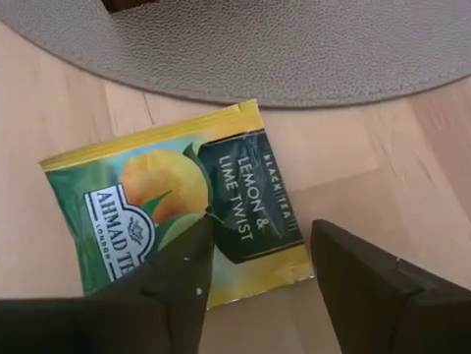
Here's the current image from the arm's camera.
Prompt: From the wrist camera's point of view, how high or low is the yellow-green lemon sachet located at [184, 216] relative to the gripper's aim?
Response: Up 0.8 cm

